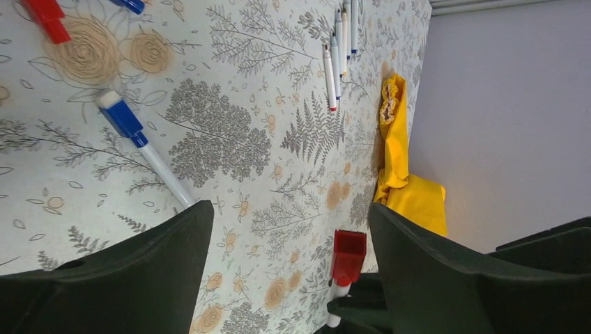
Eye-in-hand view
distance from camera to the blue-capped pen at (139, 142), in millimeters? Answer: 205 millimeters.
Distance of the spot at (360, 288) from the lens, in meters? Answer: 0.153 meters.
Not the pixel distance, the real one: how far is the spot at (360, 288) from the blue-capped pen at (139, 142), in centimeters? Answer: 17.0 centimeters.
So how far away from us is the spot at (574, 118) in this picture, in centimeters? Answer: 62.6 centimeters.
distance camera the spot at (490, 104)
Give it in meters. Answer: 0.716 meters.
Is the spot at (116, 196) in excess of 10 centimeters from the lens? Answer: Yep.
